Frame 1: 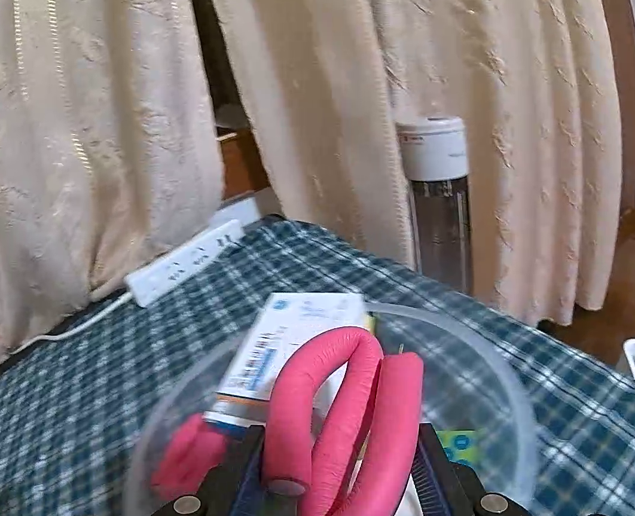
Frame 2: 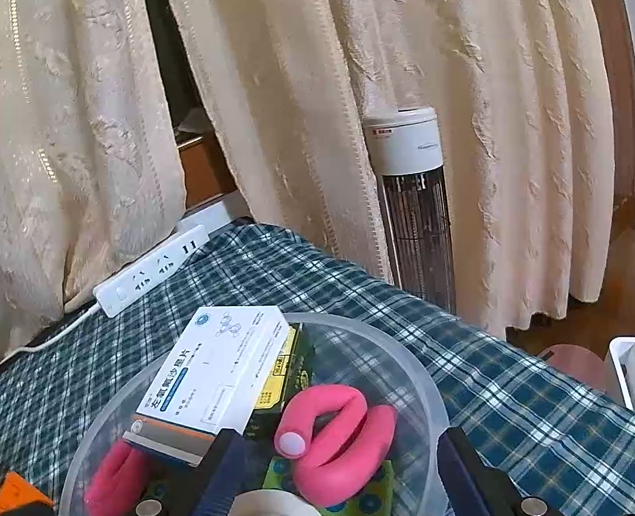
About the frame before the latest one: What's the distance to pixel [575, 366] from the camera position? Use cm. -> Approx. 18.8 cm.
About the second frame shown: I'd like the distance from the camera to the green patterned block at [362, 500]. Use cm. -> Approx. 12.8 cm.
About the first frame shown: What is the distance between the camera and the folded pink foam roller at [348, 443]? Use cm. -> Approx. 10.0 cm.
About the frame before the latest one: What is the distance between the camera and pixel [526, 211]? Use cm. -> Approx. 86.8 cm.
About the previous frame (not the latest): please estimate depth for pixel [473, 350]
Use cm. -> Approx. 19.4 cm.
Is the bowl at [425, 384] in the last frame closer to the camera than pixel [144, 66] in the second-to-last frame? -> Yep.
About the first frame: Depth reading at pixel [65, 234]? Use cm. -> Approx. 42.7 cm.
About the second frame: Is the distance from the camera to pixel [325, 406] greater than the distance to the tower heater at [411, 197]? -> Nope.
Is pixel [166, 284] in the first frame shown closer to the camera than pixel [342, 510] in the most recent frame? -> Nope.
